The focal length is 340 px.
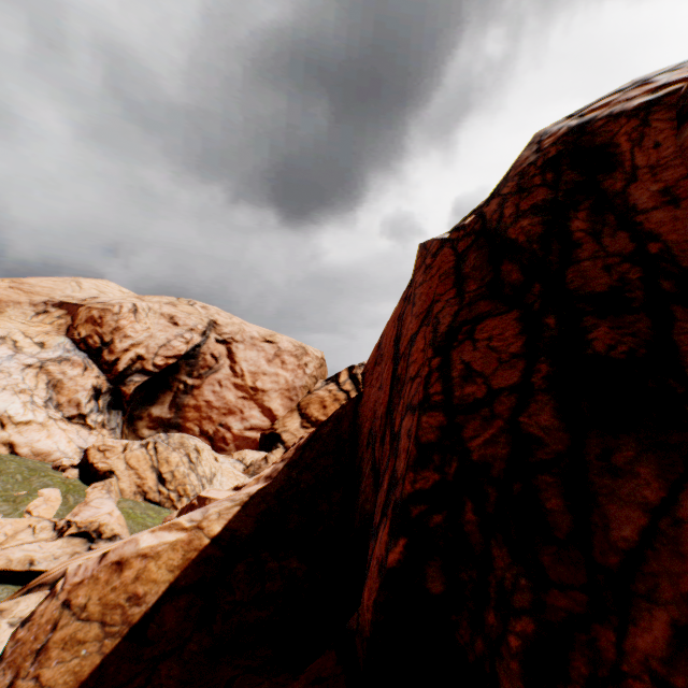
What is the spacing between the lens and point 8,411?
26516 millimetres

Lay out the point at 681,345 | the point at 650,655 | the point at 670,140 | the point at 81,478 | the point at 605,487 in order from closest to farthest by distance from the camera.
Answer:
the point at 650,655 < the point at 605,487 < the point at 681,345 < the point at 670,140 < the point at 81,478

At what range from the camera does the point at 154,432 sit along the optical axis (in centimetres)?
3594

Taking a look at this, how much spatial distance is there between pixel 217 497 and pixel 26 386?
2384 cm

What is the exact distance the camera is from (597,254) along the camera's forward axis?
18.6ft

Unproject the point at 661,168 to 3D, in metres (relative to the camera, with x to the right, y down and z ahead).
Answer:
(5.26, -2.91, 5.70)

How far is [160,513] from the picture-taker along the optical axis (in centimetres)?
2234

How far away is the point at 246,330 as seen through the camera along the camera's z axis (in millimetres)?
43062

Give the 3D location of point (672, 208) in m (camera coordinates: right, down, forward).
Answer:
(4.98, -2.06, 5.21)

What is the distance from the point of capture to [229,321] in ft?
141

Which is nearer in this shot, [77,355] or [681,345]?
[681,345]

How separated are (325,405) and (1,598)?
92.1 feet

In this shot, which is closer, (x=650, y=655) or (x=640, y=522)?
(x=650, y=655)

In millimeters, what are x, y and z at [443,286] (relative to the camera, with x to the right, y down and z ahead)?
(2258, -1306, 7812)

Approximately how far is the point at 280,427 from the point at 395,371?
3141cm

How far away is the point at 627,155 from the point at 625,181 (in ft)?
2.06

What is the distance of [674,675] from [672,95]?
857 cm

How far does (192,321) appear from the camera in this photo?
129ft

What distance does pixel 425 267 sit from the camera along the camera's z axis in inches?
386

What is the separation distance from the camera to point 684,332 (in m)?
4.53

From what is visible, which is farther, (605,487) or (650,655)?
(605,487)

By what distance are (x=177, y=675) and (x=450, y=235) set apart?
1228cm

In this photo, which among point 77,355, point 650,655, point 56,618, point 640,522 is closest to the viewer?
point 650,655
